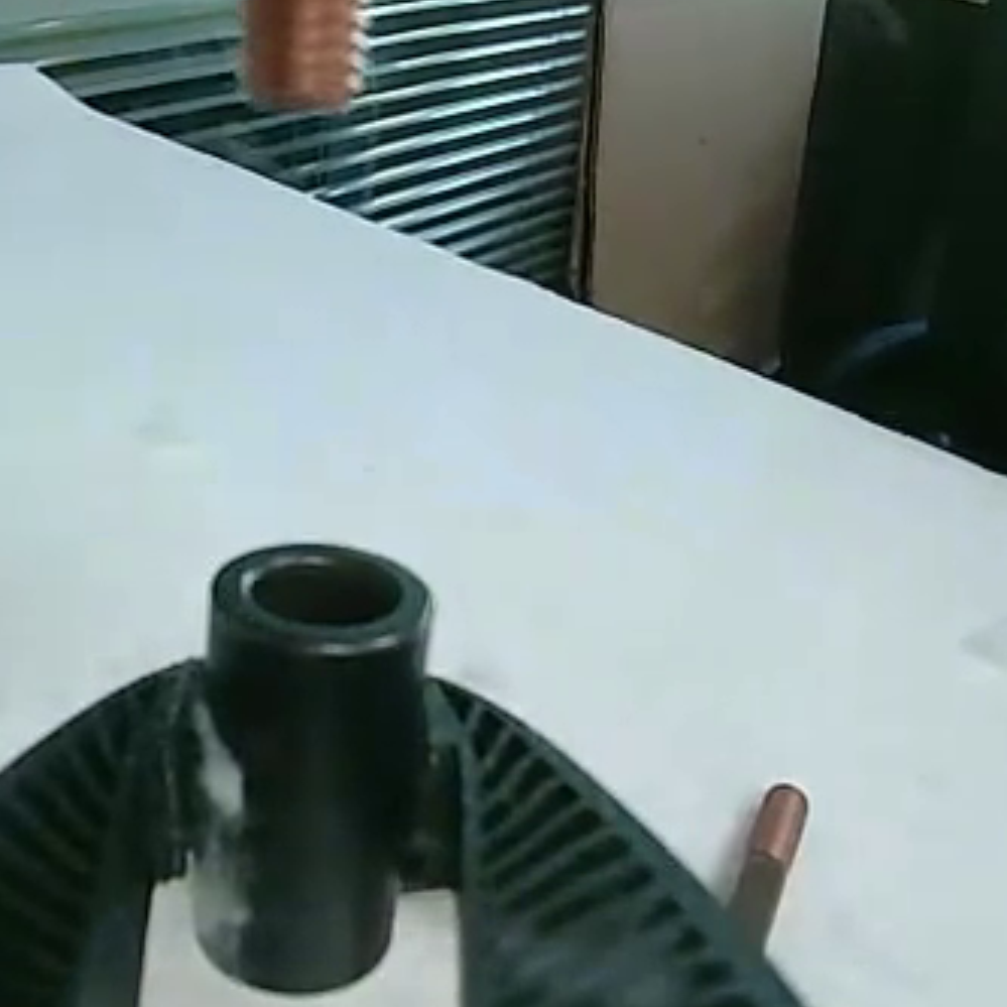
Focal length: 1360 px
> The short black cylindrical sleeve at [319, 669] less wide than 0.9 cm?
No.
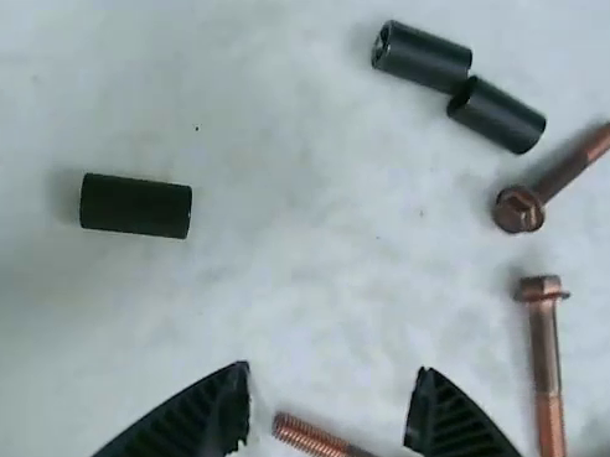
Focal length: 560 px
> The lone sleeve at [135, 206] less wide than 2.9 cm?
Yes.
